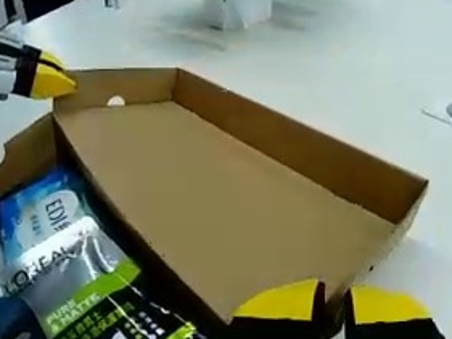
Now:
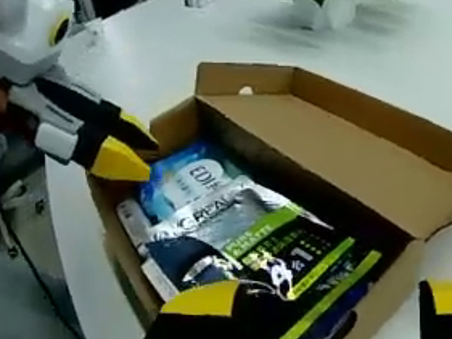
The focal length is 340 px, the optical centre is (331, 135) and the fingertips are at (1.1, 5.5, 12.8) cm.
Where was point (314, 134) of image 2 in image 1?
[190, 157]
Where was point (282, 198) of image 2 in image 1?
[121, 254]
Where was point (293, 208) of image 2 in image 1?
[127, 271]
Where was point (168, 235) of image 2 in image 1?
out of view
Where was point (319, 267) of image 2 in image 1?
out of view
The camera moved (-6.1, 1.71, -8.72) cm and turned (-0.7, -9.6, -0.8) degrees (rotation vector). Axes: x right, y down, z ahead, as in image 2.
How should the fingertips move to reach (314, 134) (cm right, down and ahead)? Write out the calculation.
In image 1: (190, 157)
Lens distortion: too large to triangulate
Depth by eye ≈ 34.2 cm
Right of the camera = (x − centre x) × depth ÷ focal length = (314 − 331) × 34.2 ÷ 340 = -1.7 cm
Down from the camera = (y − centre y) × depth ÷ focal length = (134 − 135) × 34.2 ÷ 340 = -0.1 cm
From the fingertips = (right, down, depth) − fingertips = (-1.7, -0.1, 34.2) − (1.1, 5.5, 12.8) = (-2.8, -5.6, 21.4) cm
Is that point where the fingertips would close? no
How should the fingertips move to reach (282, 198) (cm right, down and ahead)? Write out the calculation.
In image 1: (121, 254)
Lens distortion: too large to triangulate
Depth by eye ≈ 28.3 cm
Right of the camera = (x − centre x) × depth ÷ focal length = (282 − 331) × 28.3 ÷ 340 = -4.1 cm
Down from the camera = (y − centre y) × depth ÷ focal length = (198 − 135) × 28.3 ÷ 340 = 5.2 cm
From the fingertips = (right, down, depth) − fingertips = (-4.1, 5.2, 28.3) − (1.1, 5.5, 12.8) = (-5.2, -0.3, 15.5) cm
Is that point where the fingertips would close? no
